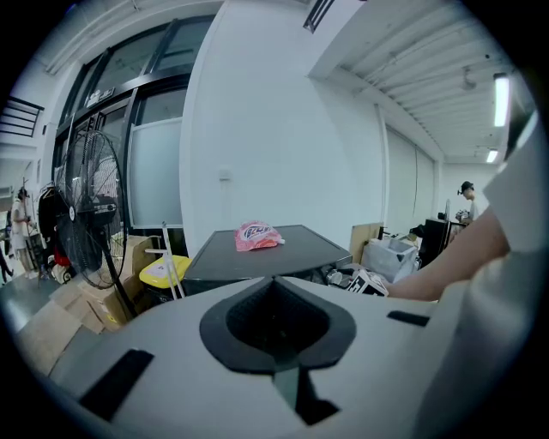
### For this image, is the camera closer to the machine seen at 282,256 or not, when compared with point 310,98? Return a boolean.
true

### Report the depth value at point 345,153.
1.169 m

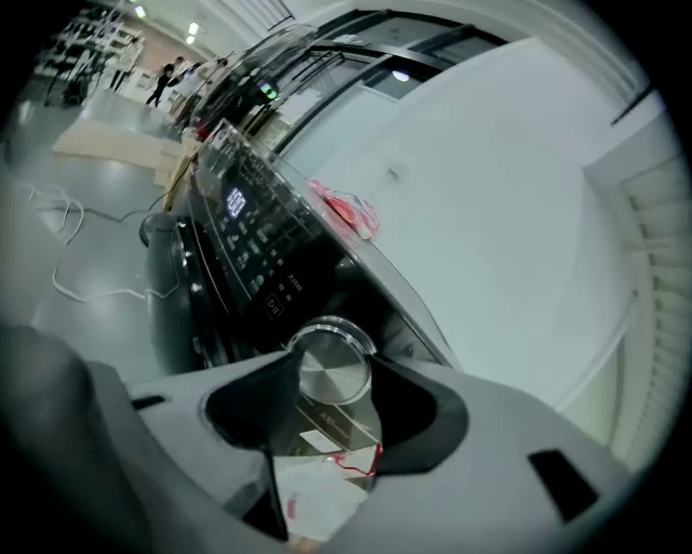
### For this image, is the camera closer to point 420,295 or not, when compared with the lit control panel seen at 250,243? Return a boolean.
false

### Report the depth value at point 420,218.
0.754 m

